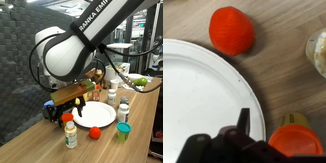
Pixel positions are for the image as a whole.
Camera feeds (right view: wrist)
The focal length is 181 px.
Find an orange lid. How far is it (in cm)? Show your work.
Location: (296, 141)
Endpoints: (269, 141), (318, 138)
Apparent size = √((318 - 269)² + (141 - 138)²) = 49 px
Physical size ≈ 4.5 cm
Distance from the camera = focal length · physical size / apparent size = 181 · 4.5 / 49 = 16.6 cm
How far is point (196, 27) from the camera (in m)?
0.20
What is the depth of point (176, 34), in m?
0.21
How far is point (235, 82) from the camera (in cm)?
19.5
